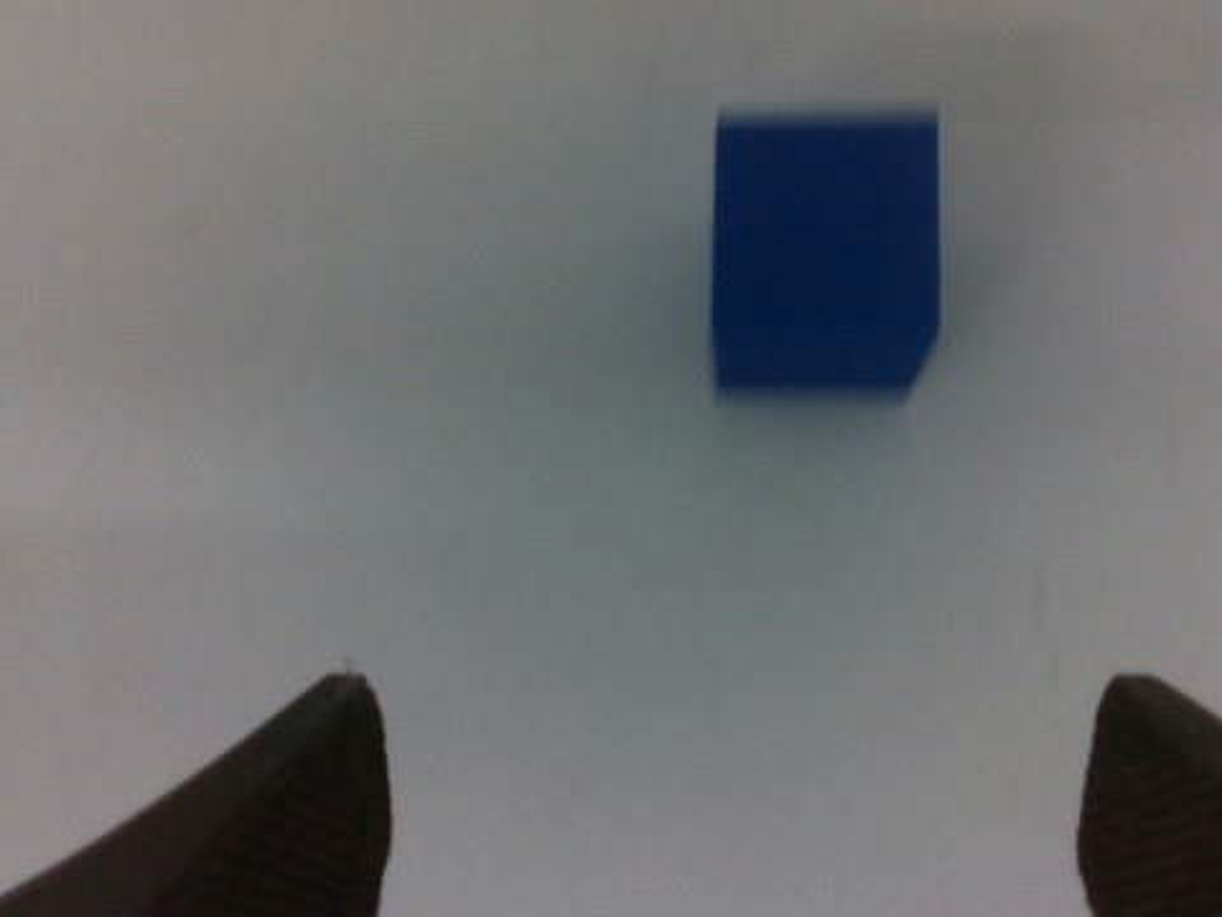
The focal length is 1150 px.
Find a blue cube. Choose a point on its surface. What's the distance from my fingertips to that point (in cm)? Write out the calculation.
Where the fingertips would meet: at (726, 774), depth ≈ 11.9 cm
Blue cube: at (826, 245), depth ≈ 25.3 cm
Forward = object depth - fingertip depth = 25.3 - 11.9 = 13.4 cm
Right of the fingertips ≈ 3.0 cm
Down from the fingertips ≈ -8.0 cm
Distance = √(forward² + right² + down²) = √(13.4² + 3.0² + (-8.0)²) = 15.9 cm
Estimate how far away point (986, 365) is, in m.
0.297
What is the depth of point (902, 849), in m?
0.275
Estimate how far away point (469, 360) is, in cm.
30.7
